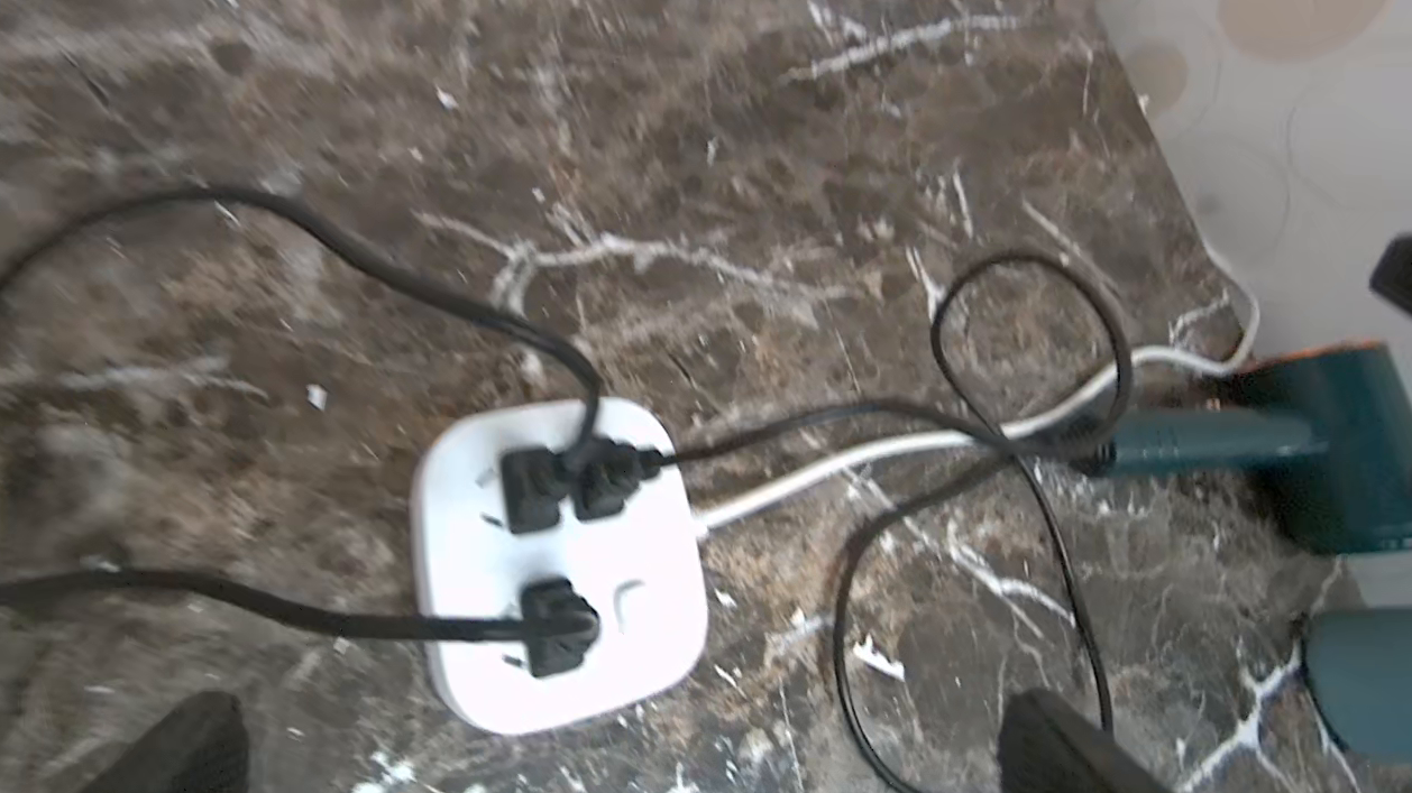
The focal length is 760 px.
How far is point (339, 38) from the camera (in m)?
0.326
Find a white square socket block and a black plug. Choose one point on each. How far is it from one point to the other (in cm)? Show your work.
White square socket block: pixel (631, 559), depth ~ 26.9 cm
Black plug: pixel (549, 597), depth ~ 24.7 cm
Offset in the image plane ~ 2.8 cm
Depth offset = 26.9 - 24.7 = 2.2 cm
Distance = sqrt(offset in the image plane**2 + depth offset**2) = sqrt(2.8**2 + 2.2**2) = 3.6 cm
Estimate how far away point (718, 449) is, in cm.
32.9
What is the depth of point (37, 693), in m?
0.217
